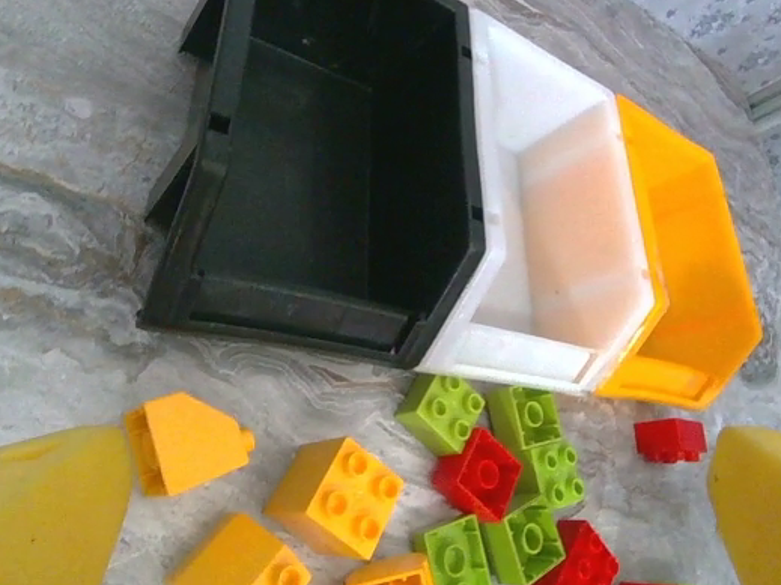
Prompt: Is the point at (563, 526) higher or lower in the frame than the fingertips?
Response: Lower.

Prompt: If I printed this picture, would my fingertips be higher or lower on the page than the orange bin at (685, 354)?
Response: Lower.

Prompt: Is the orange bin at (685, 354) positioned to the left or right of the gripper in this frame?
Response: Right.

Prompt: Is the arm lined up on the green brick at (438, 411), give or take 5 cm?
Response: Nope.

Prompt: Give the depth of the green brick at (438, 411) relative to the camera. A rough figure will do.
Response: 28 cm.

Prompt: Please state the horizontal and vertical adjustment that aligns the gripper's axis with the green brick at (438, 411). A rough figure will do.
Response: 1 cm to the right / 12 cm down.

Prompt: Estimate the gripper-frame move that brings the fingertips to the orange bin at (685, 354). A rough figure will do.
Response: 19 cm to the right / 18 cm down / 27 cm forward.

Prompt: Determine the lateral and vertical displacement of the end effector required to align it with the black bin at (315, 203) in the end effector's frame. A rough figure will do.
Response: 5 cm to the left / 4 cm down.

